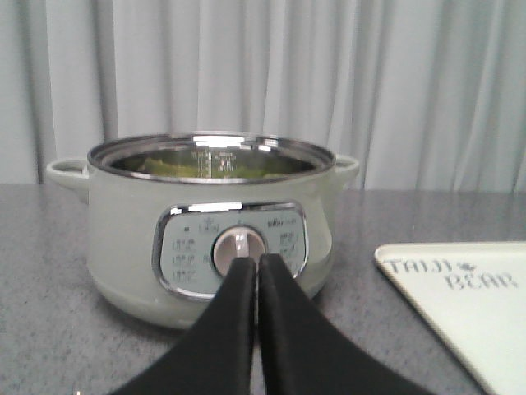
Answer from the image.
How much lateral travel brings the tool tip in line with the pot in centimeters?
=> That's 4.9 cm left.
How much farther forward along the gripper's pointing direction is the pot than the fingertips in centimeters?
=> The pot is 16.7 cm ahead.
